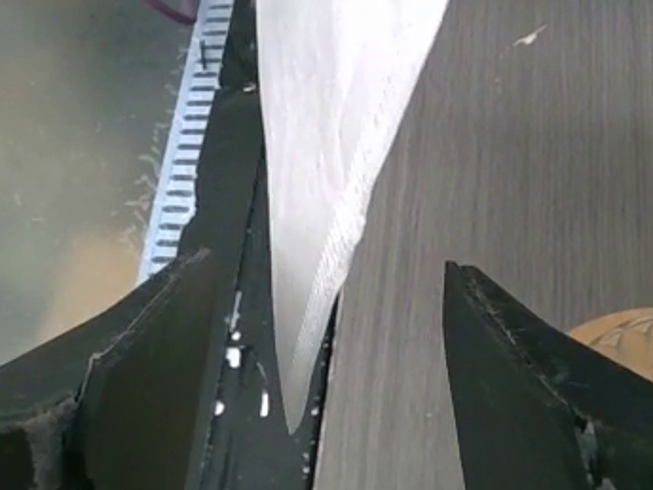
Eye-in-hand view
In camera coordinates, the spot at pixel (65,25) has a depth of 21.6 inches.
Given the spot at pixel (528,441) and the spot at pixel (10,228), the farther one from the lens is the spot at pixel (10,228).
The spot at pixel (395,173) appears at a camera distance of 17.7 inches.
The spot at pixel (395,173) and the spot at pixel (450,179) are 1.3 inches apart.
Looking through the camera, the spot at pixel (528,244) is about 16.5 inches away.
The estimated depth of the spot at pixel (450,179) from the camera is 17.3 inches.
